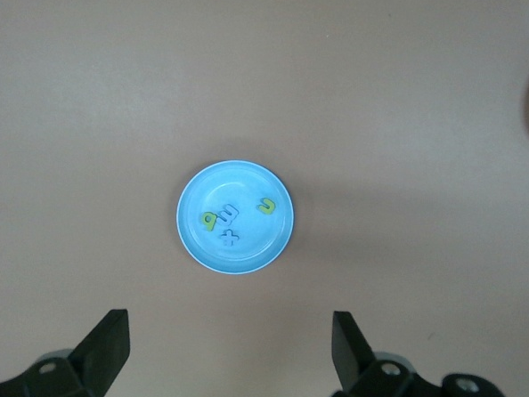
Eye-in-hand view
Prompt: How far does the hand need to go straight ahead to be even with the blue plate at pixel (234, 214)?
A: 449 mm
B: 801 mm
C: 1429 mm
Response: A

